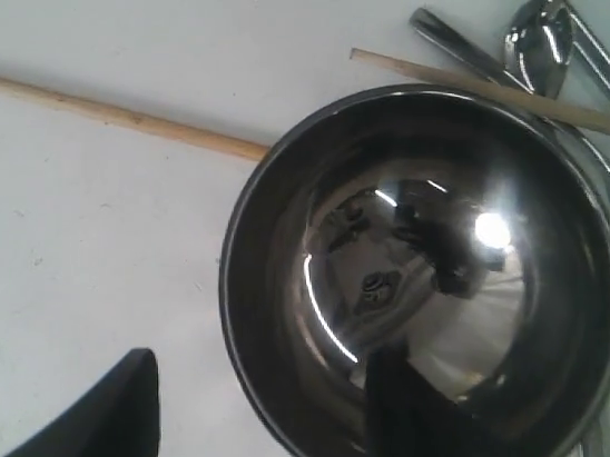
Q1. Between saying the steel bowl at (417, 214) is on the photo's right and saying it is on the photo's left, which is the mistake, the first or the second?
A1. The second.

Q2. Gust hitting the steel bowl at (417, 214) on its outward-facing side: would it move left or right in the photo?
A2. Left.

